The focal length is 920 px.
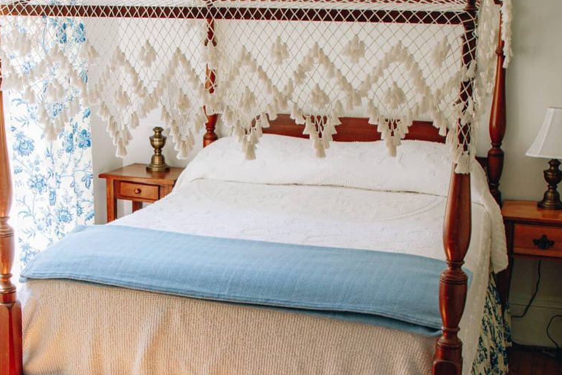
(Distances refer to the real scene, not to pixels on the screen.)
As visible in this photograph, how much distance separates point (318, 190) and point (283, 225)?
22.9 inches

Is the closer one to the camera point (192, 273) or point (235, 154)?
point (192, 273)

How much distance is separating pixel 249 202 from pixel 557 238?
1385mm

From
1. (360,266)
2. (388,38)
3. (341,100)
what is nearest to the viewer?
(341,100)

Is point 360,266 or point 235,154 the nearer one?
point 360,266

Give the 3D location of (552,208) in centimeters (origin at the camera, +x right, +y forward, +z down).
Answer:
(121, 428, 10)

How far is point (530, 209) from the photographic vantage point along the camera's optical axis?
170 inches

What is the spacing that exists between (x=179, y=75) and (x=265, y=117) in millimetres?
299

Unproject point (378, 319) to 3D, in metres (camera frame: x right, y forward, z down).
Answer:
(0.27, 2.67, 0.38)

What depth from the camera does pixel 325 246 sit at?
10.4 ft

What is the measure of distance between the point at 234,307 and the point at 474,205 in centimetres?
140

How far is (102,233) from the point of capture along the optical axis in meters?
3.24

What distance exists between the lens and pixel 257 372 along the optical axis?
275cm

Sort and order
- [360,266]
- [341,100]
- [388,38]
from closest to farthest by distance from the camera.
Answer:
[341,100] → [360,266] → [388,38]

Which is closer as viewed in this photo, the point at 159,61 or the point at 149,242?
the point at 149,242

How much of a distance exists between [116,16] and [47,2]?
0.36 meters

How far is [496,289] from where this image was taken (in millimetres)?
4111

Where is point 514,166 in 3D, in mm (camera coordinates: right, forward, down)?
(1091, 4476, -96)

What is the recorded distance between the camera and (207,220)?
357 centimetres

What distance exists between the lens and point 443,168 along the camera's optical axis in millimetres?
4080

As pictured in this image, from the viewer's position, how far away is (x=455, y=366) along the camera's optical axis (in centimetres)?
258

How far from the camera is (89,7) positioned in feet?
8.83

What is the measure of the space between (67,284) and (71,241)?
27 cm
